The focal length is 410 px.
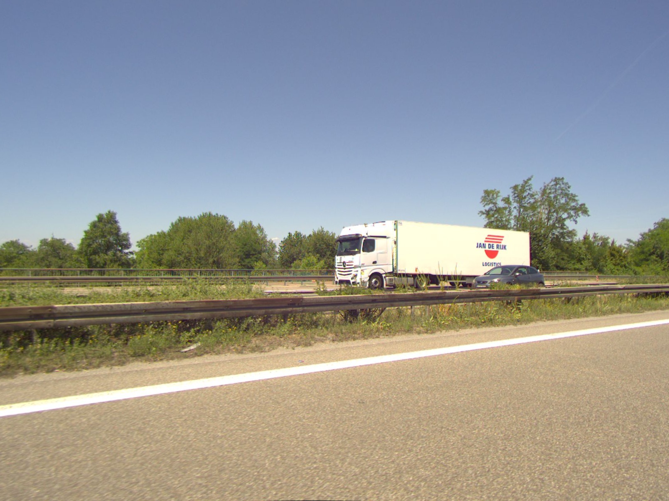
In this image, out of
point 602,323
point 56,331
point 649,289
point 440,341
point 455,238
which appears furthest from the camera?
point 455,238

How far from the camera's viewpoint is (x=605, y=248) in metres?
63.7

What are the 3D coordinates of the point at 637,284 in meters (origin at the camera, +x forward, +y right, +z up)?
(16.00, 11.33, -1.25)

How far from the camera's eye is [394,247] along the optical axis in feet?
81.6

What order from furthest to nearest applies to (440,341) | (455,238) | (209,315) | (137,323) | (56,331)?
(455,238) → (440,341) → (209,315) → (137,323) → (56,331)

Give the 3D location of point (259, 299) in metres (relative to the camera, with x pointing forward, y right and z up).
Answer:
(7.26, -1.35, -0.83)

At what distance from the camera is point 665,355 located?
22.0 ft

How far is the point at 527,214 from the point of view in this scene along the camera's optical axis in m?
53.6

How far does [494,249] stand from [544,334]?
75.6 ft

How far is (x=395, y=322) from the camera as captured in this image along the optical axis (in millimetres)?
8609

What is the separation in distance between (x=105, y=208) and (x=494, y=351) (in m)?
83.8

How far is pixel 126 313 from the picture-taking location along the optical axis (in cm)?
601

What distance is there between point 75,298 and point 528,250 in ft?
107

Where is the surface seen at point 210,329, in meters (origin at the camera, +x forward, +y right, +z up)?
(6.87, -2.11, -1.28)

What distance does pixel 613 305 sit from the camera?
13.4 m

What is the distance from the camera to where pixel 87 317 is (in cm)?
574

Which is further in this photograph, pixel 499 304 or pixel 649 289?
pixel 649 289

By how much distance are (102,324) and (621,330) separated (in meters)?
10.1

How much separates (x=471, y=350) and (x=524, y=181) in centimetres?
5715

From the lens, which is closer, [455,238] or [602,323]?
[602,323]

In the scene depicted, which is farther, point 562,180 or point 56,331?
point 562,180

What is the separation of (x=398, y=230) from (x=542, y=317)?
14.6 m

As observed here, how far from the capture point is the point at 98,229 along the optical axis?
72474 millimetres
